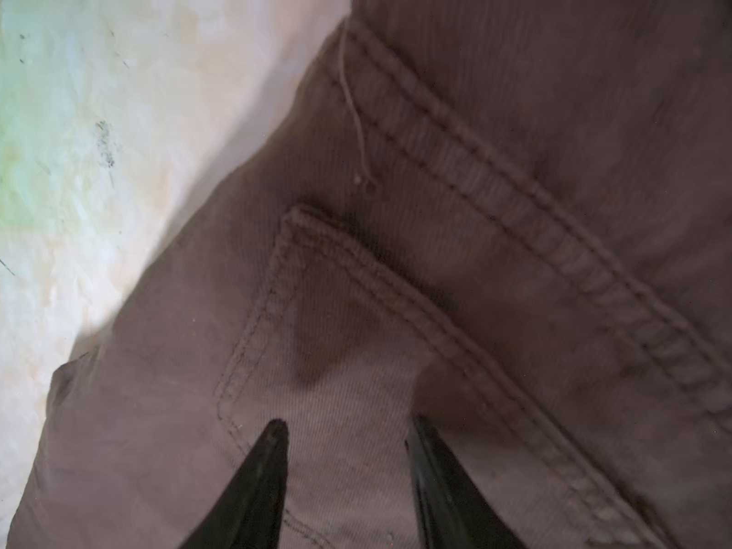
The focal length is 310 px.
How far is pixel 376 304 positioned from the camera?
0.10 m

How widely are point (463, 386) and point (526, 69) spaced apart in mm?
85

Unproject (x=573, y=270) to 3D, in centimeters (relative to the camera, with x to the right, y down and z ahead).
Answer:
(5.5, -0.1, 8.7)

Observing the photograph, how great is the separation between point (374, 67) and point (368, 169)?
0.99 inches

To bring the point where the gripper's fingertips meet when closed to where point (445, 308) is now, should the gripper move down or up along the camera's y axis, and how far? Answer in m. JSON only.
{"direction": "up", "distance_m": 0.039}

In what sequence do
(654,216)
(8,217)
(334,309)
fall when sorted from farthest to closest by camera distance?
(8,217), (334,309), (654,216)

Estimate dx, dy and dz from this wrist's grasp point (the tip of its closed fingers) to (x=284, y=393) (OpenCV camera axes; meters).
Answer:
(-0.027, -0.004, 0.029)

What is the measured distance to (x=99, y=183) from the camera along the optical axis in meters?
0.15

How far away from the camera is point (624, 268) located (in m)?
0.08

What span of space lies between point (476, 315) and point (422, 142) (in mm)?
52

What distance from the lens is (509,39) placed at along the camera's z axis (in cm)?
7.7

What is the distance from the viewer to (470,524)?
6.2cm

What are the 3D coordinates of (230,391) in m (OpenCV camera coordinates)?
(-0.062, 0.049, 0.136)

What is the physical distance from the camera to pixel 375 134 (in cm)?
9.0

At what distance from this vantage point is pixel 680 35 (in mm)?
69

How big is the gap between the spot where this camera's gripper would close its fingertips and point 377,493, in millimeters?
51

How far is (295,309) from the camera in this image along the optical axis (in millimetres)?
111

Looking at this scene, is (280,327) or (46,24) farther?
(46,24)

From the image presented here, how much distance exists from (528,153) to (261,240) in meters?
0.09

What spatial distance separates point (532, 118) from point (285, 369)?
11.0 centimetres

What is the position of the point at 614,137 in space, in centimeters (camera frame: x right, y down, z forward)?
(5.9, -3.1, 7.7)

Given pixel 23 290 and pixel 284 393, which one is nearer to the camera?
pixel 284 393

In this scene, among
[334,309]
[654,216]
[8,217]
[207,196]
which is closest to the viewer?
[654,216]

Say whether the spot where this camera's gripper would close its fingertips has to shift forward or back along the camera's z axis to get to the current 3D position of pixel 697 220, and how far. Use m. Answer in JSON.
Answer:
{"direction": "back", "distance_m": 0.020}

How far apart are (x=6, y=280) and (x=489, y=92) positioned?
33.5 centimetres

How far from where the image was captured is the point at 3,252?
0.673ft
